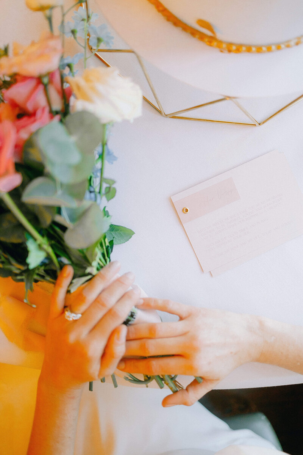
The pink rose near [35, 93] has a depth from the camera of 16.8in.
Tip to tip, the cream rose near [106, 95] measures about 3.0in.
The estimated depth of the cream rose near [106, 95] from the camera is 15.5in.
